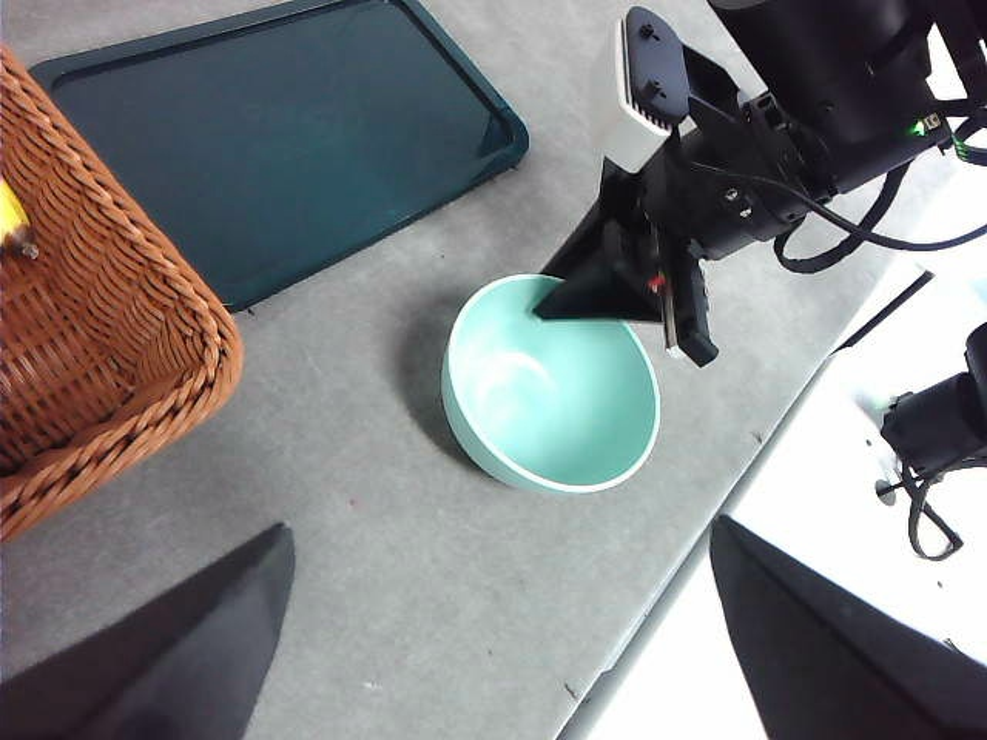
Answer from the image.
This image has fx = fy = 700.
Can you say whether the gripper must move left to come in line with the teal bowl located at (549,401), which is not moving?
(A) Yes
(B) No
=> (B)
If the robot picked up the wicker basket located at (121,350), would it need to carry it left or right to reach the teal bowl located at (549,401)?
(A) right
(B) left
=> (A)
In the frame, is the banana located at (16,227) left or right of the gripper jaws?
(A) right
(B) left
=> (B)
